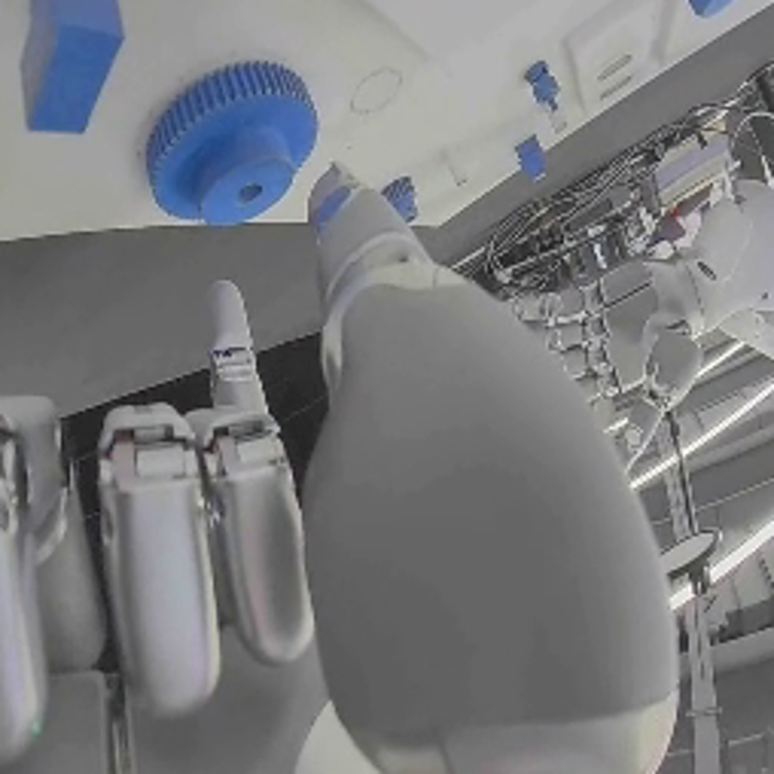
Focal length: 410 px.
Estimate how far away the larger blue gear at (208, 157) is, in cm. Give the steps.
True size ≈ 5.4 cm
Edge pixels: (153, 185), (311, 106)
Apparent size = √((311 − 153)² + (185 − 106)²) = 177 px
Depth = focal length × true size / apparent size = 410 × 5.4 / 177 = 12.5 cm
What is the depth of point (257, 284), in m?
0.316
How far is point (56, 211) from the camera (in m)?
0.119
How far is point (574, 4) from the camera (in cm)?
13.8
